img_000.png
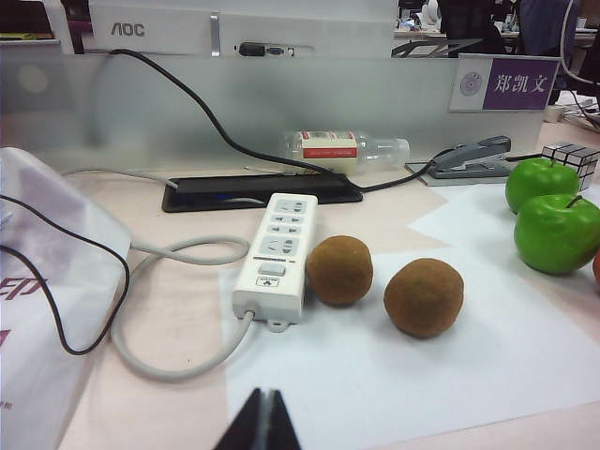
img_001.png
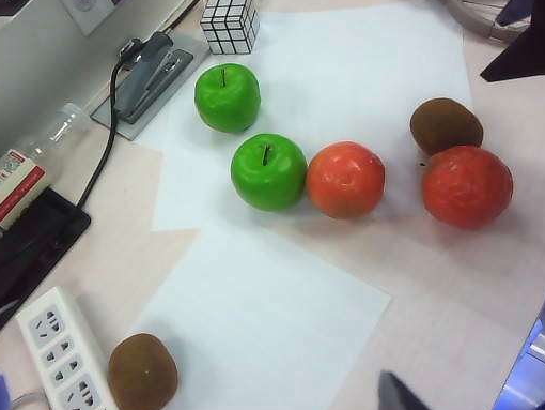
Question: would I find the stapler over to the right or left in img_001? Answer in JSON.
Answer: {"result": "left"}

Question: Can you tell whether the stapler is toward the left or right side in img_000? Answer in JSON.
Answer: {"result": "right"}

